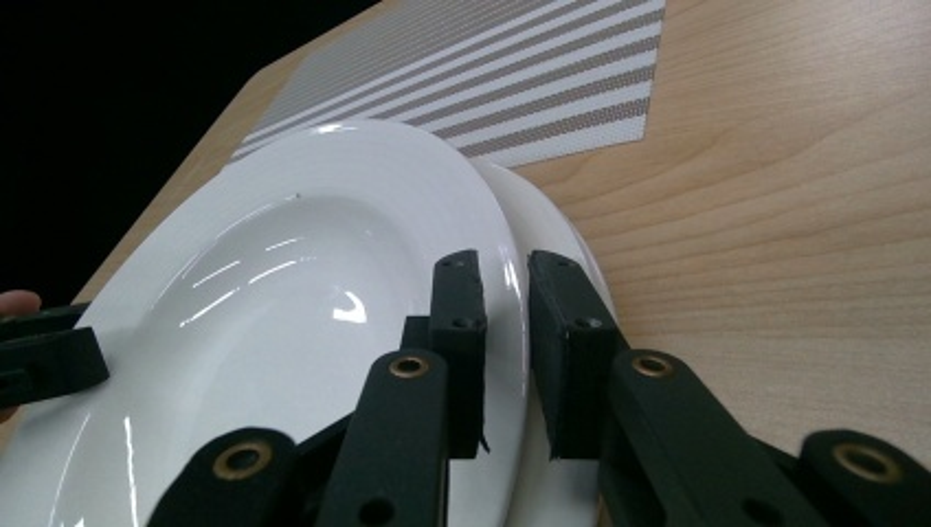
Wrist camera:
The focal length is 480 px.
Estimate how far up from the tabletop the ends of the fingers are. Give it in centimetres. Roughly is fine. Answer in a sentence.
The drop is 5 cm.
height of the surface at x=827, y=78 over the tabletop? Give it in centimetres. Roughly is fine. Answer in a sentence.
Its height is 0 cm.
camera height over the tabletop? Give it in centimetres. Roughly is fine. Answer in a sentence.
It's 14 cm up.
